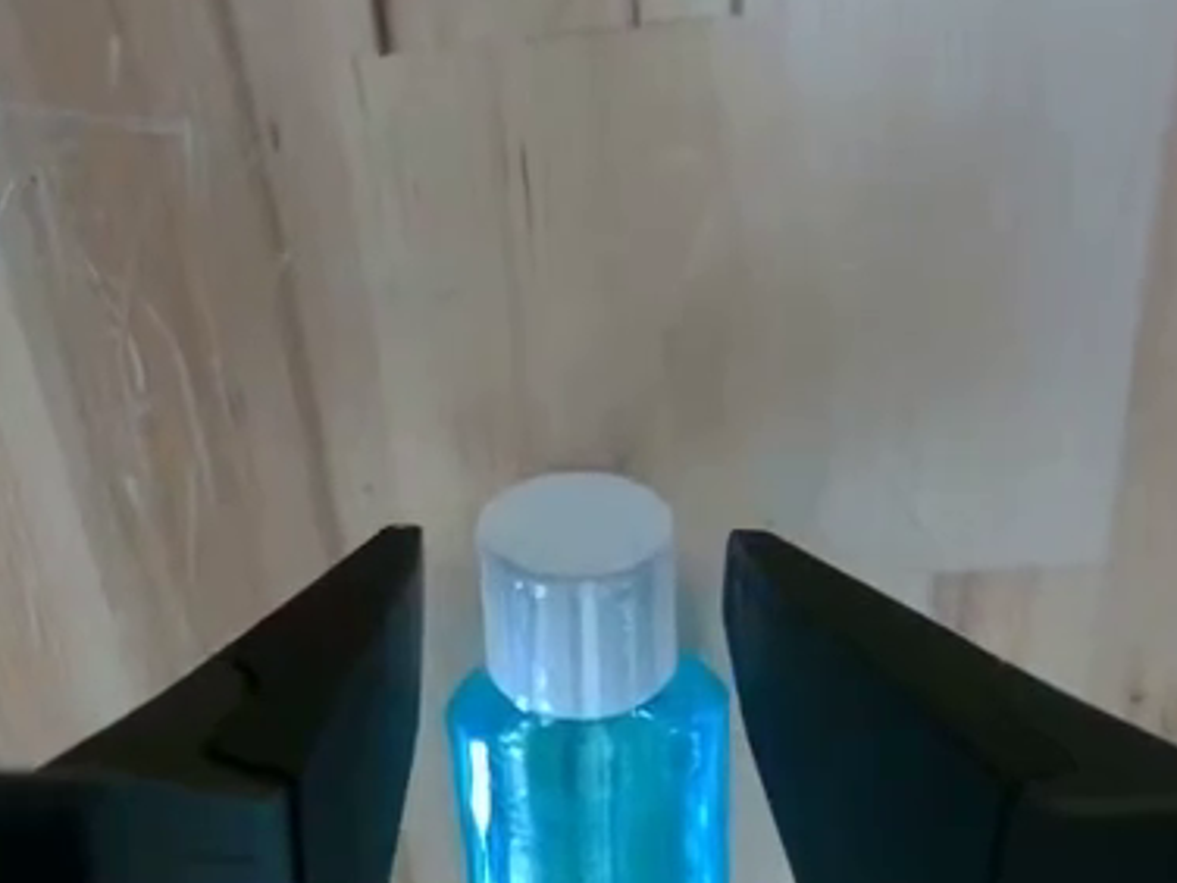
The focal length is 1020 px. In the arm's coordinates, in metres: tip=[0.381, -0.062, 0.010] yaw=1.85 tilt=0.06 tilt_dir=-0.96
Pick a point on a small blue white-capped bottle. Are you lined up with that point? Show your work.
Small blue white-capped bottle: at (590, 765)
Spot straight below the gripper: (577, 570)
Error right in the image ≈ 0.002 m
Error up in the image ≈ -0.022 m
Image right, in the arm's axes = (cos(yaw), sin(yaw)) = (cos(1.85), sin(1.85)) = (-0.276, 0.961)
Image up, in the arm's axes = (-sin(yaw), cos(yaw)) = (-0.961, -0.276)
Move = error right × image right + error up × image up = 0.002 × (-0.276, 0.961) + (-0.022) × (-0.961, -0.276) = (0.021, 0.008) m
Goal = tip + move = (0.381, -0.062) + (0.021, 0.008) = (0.402, -0.054) m
Length of the move = √(0.021² + 0.008²) = 0.022 m
Lined up (within 0.02 m)? 0.022 ≥ 0.02, so no
